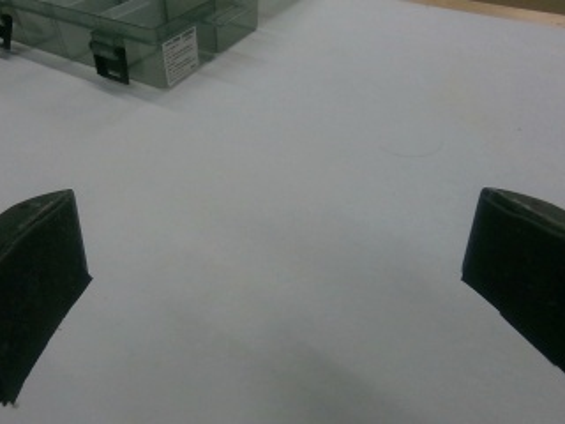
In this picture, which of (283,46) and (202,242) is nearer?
(202,242)

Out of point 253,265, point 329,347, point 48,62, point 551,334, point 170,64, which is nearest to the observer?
point 551,334

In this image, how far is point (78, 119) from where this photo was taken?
0.230 meters

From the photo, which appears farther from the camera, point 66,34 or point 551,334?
point 66,34

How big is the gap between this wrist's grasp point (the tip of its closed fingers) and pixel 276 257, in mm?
56

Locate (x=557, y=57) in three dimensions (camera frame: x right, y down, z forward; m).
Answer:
(0.204, -0.115, 0.305)

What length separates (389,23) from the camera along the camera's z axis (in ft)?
1.137

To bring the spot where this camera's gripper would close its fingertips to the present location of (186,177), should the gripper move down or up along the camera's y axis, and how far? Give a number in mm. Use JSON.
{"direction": "up", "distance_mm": 25}

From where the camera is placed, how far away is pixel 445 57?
303 mm

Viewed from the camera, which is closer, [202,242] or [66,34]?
[202,242]

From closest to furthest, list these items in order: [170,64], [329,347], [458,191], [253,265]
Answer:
[329,347] < [253,265] < [458,191] < [170,64]

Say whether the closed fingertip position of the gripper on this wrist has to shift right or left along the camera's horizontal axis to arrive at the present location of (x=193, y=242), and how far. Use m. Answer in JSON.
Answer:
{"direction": "left", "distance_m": 0.038}

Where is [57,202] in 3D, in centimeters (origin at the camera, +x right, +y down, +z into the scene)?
(-4.7, -0.2, 7.5)

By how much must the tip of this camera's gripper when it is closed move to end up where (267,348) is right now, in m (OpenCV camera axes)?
(-0.004, 0.043, 0.026)

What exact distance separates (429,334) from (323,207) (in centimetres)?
7.2

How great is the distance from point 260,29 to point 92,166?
0.685 ft

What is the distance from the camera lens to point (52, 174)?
195mm

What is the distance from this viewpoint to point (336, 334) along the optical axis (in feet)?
0.474

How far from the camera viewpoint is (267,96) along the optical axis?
0.842 feet

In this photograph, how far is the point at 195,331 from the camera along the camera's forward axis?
14.2 cm

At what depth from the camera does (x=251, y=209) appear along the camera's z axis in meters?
0.185

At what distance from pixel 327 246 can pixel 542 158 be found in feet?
0.454

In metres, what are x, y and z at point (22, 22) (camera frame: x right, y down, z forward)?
(-0.197, -0.144, 0.272)

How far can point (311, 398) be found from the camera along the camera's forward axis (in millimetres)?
128

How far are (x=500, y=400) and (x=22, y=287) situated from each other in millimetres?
144

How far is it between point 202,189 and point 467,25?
0.293m

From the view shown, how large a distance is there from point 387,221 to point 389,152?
0.053 metres
